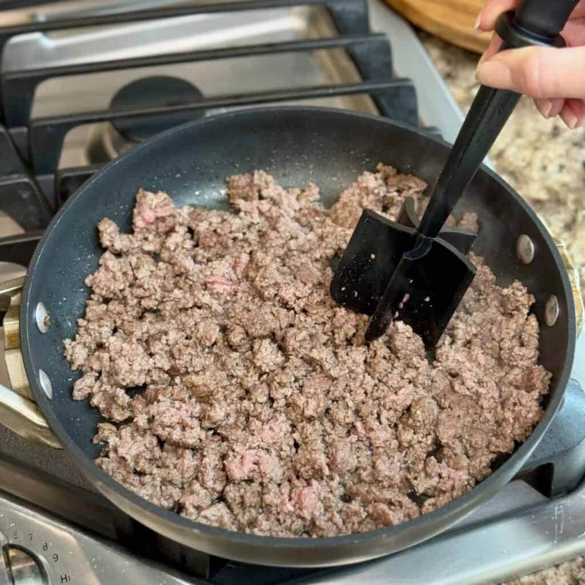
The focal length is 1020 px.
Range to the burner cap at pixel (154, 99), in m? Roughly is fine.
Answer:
Depth: 0.69 metres.
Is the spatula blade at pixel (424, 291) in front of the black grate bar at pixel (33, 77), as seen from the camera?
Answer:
Yes.
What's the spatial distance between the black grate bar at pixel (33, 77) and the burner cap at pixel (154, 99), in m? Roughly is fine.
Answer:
Straight line: 0.08 metres.
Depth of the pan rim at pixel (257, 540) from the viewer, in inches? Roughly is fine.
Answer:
It's roughly 19 inches from the lens.
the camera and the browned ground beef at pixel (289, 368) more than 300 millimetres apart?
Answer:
Yes.
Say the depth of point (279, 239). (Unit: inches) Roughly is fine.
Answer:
The camera is 25 inches from point (279, 239).
